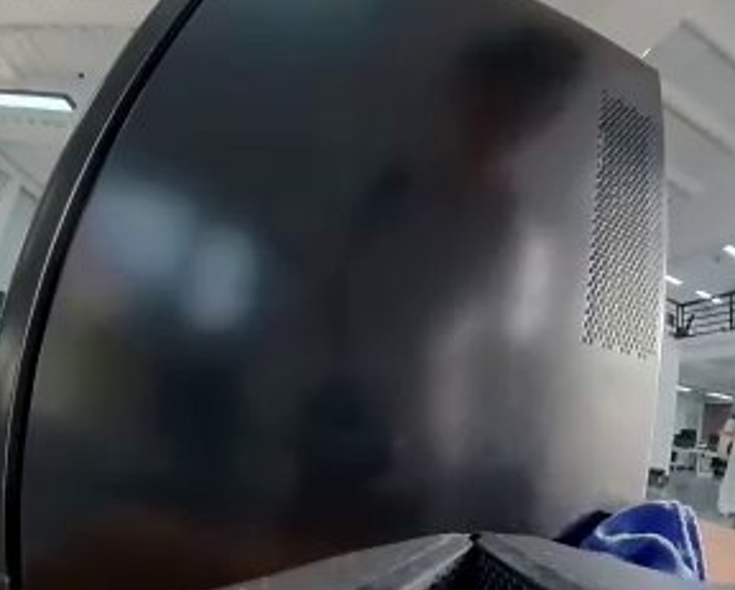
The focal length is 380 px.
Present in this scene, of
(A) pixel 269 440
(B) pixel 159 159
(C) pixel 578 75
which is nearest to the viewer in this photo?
(A) pixel 269 440

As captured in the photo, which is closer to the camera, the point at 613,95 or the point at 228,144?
the point at 228,144

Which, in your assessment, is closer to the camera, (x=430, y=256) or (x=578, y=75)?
(x=430, y=256)

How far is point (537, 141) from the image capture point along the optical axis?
0.759ft

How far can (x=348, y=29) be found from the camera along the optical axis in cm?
23.3

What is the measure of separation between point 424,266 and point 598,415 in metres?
0.137

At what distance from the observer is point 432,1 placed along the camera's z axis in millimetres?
251

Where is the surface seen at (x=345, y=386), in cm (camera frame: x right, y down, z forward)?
(-1.1, 4.4, 18.5)

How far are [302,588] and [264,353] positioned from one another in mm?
120

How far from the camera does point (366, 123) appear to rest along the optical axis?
0.714ft

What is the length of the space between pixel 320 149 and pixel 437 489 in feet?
0.621

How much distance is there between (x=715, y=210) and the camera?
355.7cm

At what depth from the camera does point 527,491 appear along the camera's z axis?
0.181 metres

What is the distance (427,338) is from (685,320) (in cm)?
706.8

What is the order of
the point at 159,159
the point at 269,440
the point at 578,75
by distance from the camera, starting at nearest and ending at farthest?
the point at 269,440, the point at 159,159, the point at 578,75

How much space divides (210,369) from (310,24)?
213mm

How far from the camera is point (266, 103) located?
8.40 inches

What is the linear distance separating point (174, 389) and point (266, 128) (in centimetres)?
13.9

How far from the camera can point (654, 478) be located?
12.832 feet

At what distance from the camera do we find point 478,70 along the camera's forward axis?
0.240m

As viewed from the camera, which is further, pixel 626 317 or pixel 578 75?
pixel 578 75

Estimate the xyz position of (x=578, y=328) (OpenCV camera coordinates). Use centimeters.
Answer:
(12.3, 1.8, 20.4)

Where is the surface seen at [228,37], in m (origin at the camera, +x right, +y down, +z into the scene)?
(-0.090, -0.156, 0.221)
